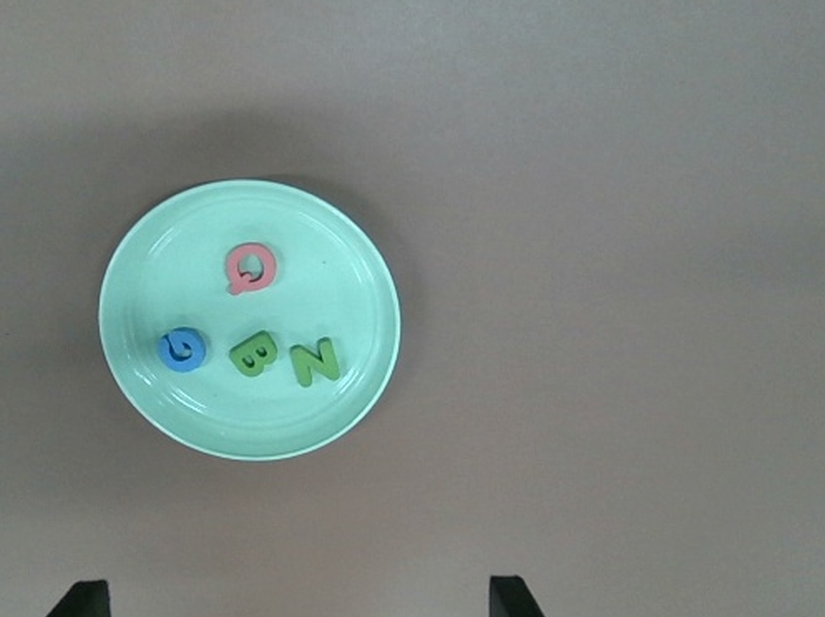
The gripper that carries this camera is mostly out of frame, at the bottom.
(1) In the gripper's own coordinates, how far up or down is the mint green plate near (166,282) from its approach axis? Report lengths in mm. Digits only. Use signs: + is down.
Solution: -77
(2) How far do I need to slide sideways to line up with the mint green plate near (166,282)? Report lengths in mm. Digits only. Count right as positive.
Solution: -105
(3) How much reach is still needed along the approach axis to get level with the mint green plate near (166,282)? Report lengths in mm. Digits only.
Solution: 280
